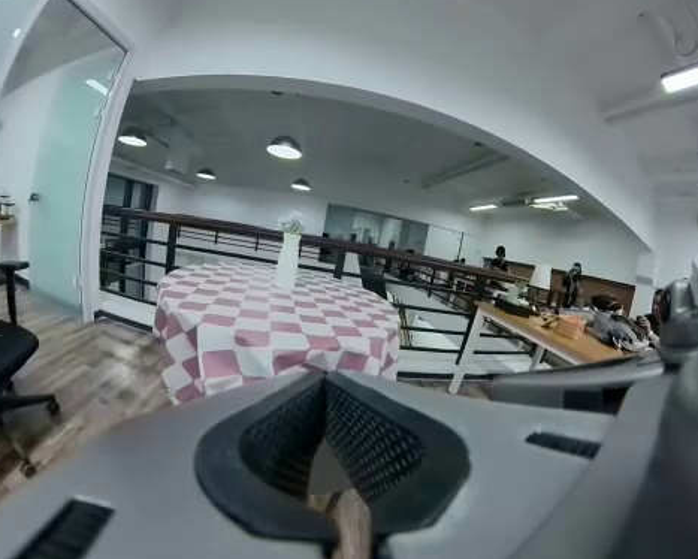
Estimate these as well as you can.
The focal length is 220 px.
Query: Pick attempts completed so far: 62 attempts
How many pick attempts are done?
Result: 62 attempts
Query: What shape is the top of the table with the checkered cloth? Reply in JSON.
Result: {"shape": "round"}
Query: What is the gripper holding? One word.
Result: Nothing
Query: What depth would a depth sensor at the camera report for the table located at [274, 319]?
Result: 61 centimetres
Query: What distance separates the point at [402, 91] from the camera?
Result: 141 centimetres
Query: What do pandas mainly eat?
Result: Mostly bamboo
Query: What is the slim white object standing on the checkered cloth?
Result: It is a white vase with flowers in it.
